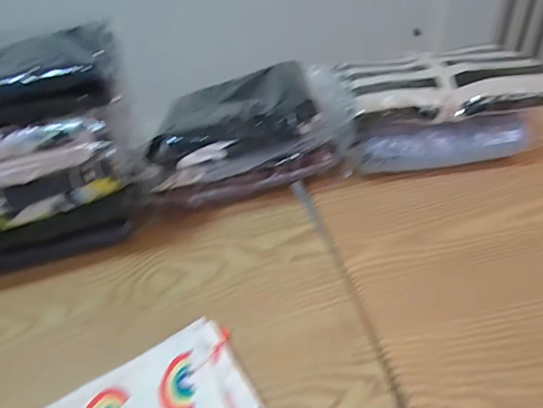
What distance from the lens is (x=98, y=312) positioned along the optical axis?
0.440 m

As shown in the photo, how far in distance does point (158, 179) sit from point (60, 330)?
0.201 meters

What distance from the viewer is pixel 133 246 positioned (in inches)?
19.91

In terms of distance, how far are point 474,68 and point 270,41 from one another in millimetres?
934

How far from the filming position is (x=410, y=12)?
2.063 meters

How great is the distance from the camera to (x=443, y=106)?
0.502 m

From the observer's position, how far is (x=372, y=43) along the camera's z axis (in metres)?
1.430

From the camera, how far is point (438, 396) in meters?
0.339

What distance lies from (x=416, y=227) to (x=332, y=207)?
0.107m

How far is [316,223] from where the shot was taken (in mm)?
517

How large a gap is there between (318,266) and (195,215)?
17.7 centimetres

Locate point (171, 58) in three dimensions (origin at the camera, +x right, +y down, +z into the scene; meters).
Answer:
(-0.287, -0.417, 1.180)

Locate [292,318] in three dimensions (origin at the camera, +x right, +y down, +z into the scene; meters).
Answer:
(0.021, 0.116, 0.418)

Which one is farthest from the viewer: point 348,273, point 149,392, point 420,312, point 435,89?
point 435,89

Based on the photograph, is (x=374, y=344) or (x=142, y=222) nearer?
(x=374, y=344)

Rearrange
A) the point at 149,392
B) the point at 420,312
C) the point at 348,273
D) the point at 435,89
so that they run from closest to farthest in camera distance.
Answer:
1. the point at 149,392
2. the point at 420,312
3. the point at 348,273
4. the point at 435,89

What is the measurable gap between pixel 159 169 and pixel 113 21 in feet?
2.330

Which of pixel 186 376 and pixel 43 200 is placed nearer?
pixel 186 376

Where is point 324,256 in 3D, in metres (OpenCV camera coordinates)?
(0.060, 0.060, 0.473)

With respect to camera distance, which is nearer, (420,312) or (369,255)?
(420,312)

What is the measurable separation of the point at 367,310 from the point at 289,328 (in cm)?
7.9

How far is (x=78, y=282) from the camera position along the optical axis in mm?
467

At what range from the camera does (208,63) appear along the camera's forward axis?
49.51 inches
